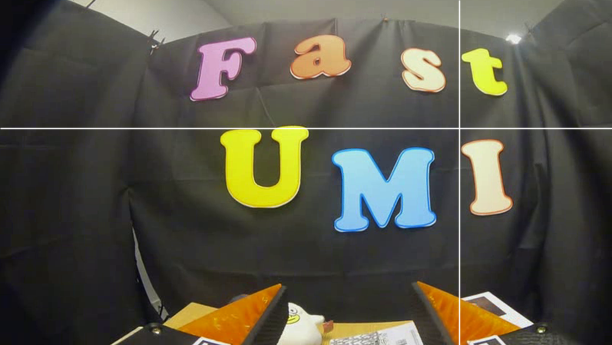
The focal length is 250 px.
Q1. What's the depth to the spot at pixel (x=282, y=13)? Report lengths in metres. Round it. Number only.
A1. 1.58

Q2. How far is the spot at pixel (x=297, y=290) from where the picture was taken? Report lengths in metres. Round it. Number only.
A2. 0.78

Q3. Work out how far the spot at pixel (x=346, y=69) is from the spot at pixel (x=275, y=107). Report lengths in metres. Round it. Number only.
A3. 0.29

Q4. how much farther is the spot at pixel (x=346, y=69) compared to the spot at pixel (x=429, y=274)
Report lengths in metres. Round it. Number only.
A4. 0.13

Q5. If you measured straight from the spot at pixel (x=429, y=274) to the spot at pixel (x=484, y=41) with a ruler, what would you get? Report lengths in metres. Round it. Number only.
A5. 1.12

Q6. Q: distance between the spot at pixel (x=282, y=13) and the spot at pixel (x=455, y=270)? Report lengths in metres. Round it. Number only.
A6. 2.14

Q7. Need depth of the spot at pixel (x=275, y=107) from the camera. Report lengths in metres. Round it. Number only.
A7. 0.86

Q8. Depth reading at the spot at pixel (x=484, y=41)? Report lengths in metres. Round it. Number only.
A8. 0.74

